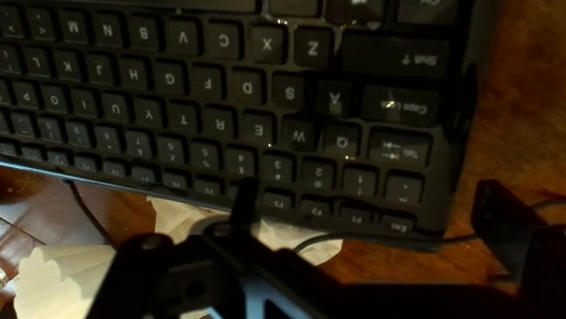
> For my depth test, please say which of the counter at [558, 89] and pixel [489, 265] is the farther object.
pixel [489, 265]
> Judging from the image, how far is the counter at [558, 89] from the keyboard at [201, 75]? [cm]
14.3 cm
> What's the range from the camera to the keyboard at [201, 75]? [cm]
17.2 cm
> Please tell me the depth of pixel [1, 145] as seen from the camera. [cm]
23.7 cm
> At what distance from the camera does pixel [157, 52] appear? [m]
0.177 m
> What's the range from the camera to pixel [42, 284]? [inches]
10.4 in
